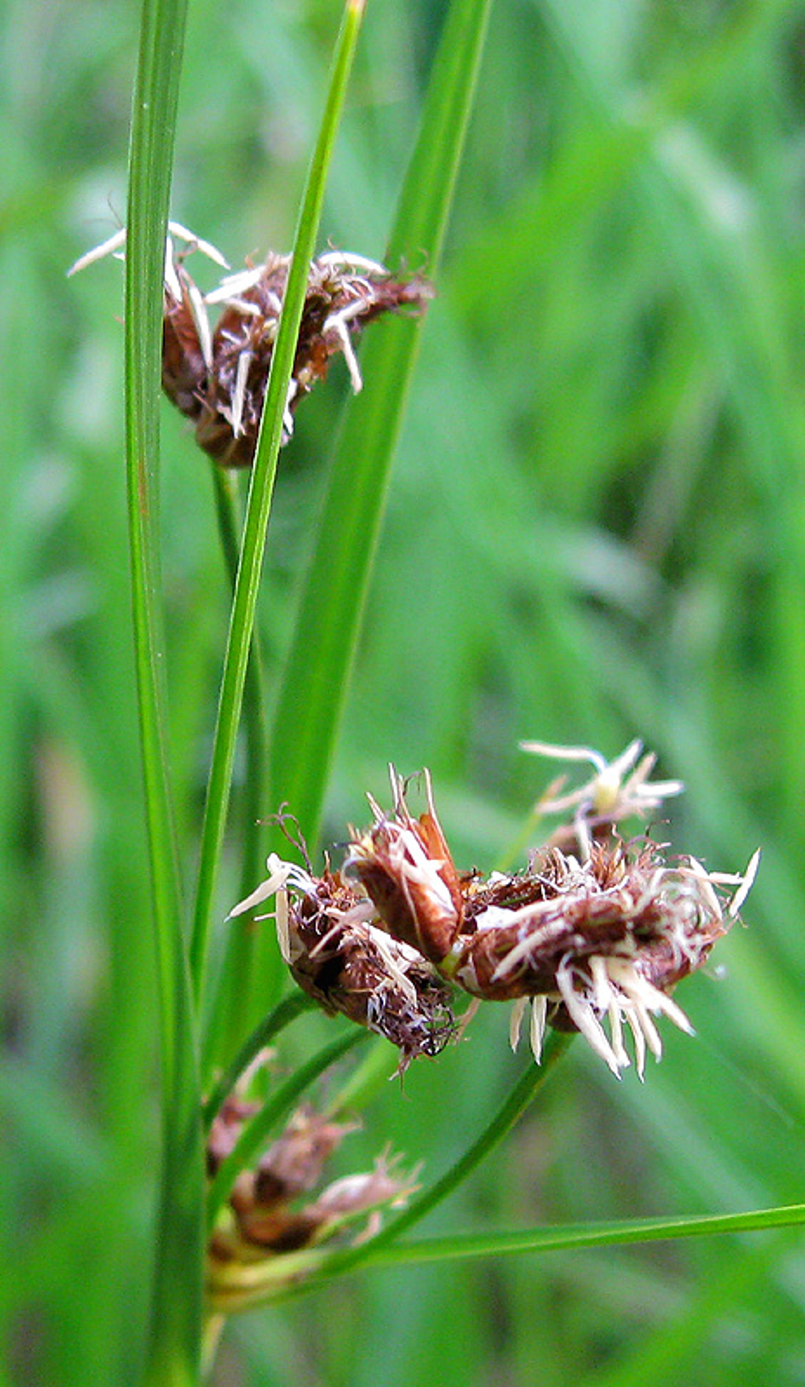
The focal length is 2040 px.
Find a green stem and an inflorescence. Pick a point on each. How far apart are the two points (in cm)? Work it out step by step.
Green stem: pixel (255, 793), depth ≈ 12.4 cm
Inflorescence: pixel (509, 924), depth ≈ 10.6 cm
Offset across the image ≈ 1.6 cm
Depth offset = 12.4 − 10.6 = 1.8 cm
Total distance = √(offset across the image² + depth offset²) = √(1.6² + 1.8²) = 2.4 cm
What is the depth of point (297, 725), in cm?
13.4
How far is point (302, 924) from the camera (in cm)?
10.9
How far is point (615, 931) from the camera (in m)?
0.106
